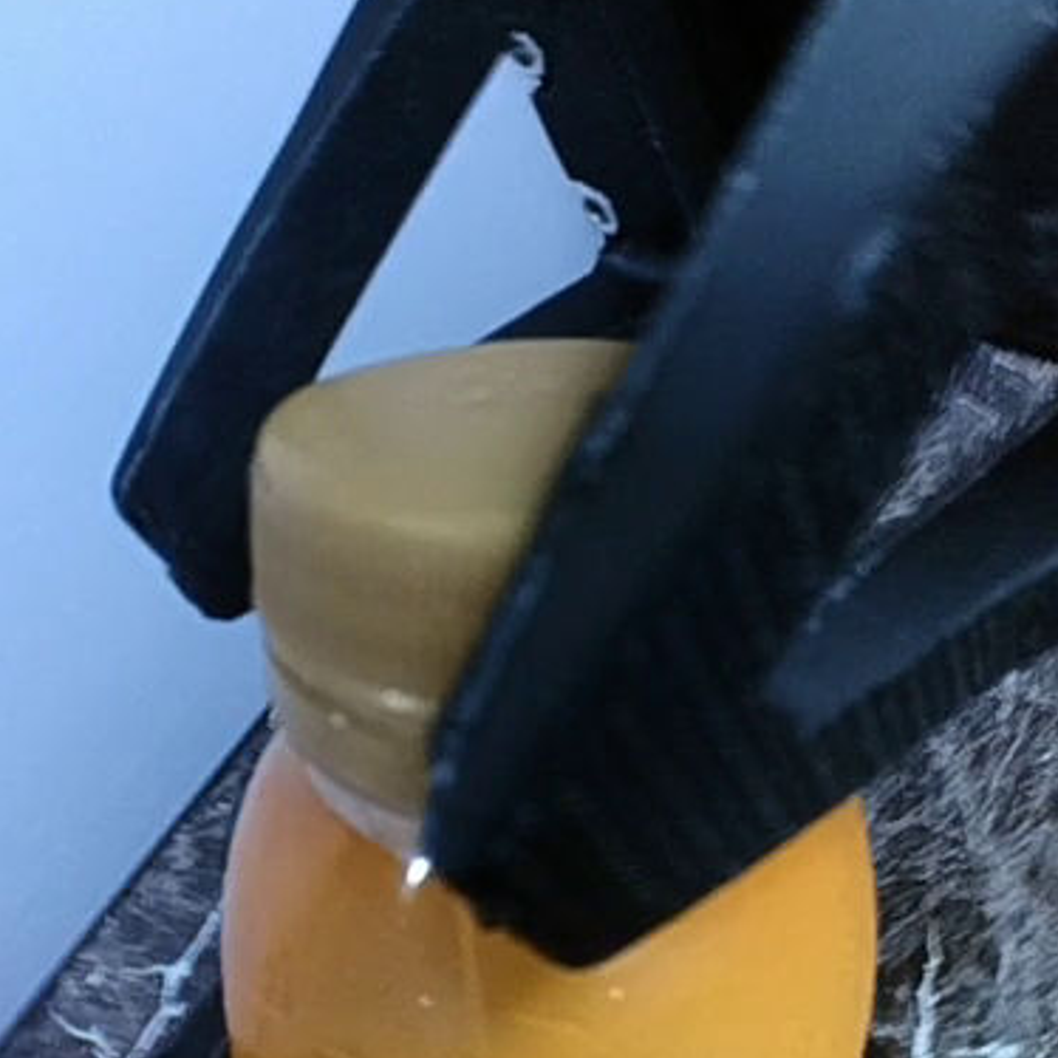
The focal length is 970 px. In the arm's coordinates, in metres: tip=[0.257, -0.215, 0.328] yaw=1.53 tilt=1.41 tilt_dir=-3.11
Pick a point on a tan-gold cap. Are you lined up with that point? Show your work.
Tan-gold cap: at (355, 581)
Where the gripper would land if lowered straight down: (515, 998)
Error right in the picture ≈ 0.015 m (measured in the arm's xy plane; from this camera angle, the point appears left of the landing spot)
Error up in the picture ≈ -0.005 m (measured in the arm's xy plane; from this camera angle, the point appears above the landing spot)
Picture right, in the arm's axes = (cos(yaw), sin(yaw)) = (cos(1.53), sin(1.53)) = (0.041, 0.999)
Picture up, in the arm's axes = (-sin(yaw), cos(yaw)) = (-0.999, 0.041)
Move = error right × picture right + error up × picture up = 0.015 × (0.041, 0.999) + (-0.005) × (-0.999, 0.041) = (0.006, 0.015) m
Target = tip + move = (0.257, -0.215) + (0.006, 0.015) = (0.263, -0.200) m
Length of the move = √(0.006² + 0.015²) = 0.016 m
Lined up (within 0.02 m)? 0.016 < 0.02, so yes
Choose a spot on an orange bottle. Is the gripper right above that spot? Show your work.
Orange bottle: at (397, 1031)
Where the gripper would land if lowered straight down: (515, 998)
Error right in the picture ≈ 0.006 m (measured in the arm's xy plane; from this camera angle, the point appears left of the landing spot)
Error up in the picture ≈ -0.019 m
Picture right, in the arm's axes = (cos(yaw), sin(yaw)) = (cos(1.53), sin(1.53)) = (0.041, 0.999)
Picture up, in the arm's axes = (-sin(yaw), cos(yaw)) = (-0.999, 0.041)
Move = error right × picture right + error up × picture up = 0.006 × (0.041, 0.999) + (-0.019) × (-0.999, 0.041) = (0.019, 0.005) m
Target = tip + move = (0.257, -0.215) + (0.019, 0.005) = (0.276, -0.210) m
Length of the move = √(0.019² + 0.005²) = 0.01965 m
Lined up (within 0.02 m)? 0.01965 < 0.02, so yes
